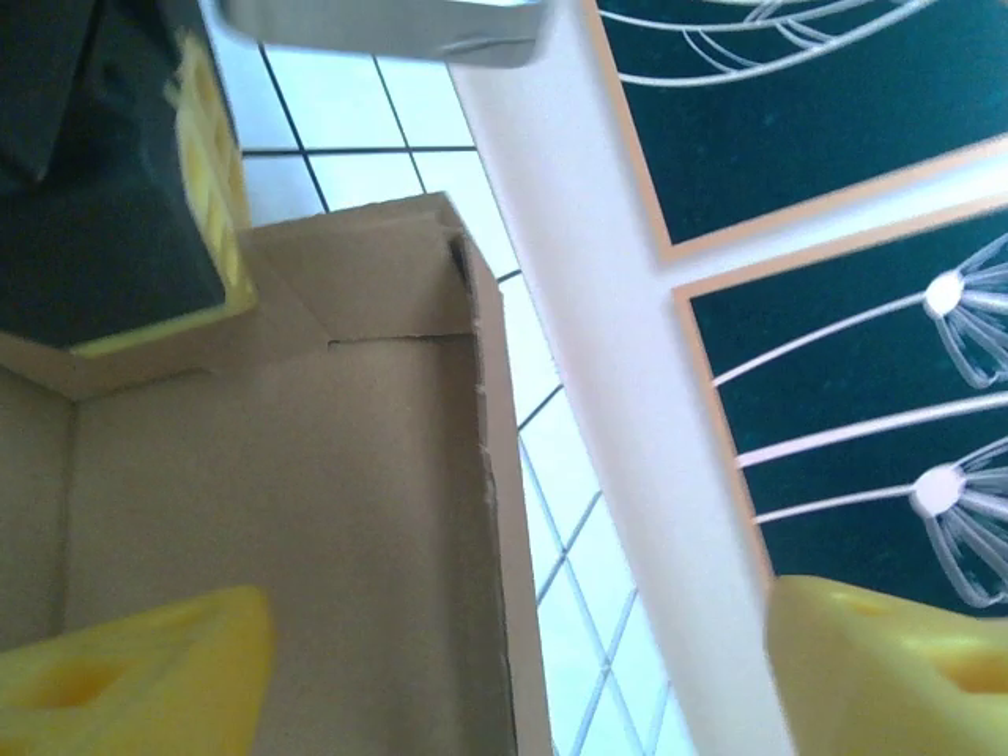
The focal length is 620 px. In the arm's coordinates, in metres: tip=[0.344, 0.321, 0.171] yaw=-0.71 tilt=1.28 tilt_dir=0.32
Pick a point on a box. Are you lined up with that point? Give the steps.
Box: at (317, 452)
Where the gripper would land if lowered straight down: (12, 669)
Offset right in the picture ≈ 0.021 m
Offset up in the picture ≈ 0.051 m
Picture right, in the arm's axes = (cos(yaw), sin(yaw)) = (cos(-0.71), sin(-0.71)) = (0.758, -0.652)
Picture up, in the arm's axes = (-sin(yaw), cos(yaw)) = (0.652, 0.758)
Move = offset right × picture right + offset up × picture up = 0.021 × (0.758, -0.652) + 0.051 × (0.652, 0.758) = (0.049, 0.025) m
New position = tip + move = (0.344, 0.321) + (0.049, 0.025) = (0.393, 0.346) m
Distance to move = √(0.049² + 0.025²) = 0.055 m
Lined up (within 0.02 m)? 0.055 ≥ 0.02, so no
